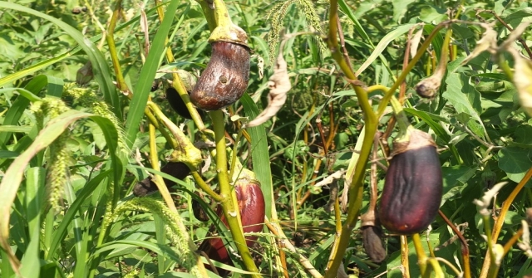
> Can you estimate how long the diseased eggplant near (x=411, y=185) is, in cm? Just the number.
10.4
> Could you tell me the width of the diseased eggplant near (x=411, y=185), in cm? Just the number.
5.7
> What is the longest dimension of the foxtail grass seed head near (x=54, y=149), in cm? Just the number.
11.1
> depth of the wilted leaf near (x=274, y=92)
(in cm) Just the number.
110.5
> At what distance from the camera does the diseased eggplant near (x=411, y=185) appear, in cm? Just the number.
109.1
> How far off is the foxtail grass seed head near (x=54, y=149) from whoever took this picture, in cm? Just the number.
109.5
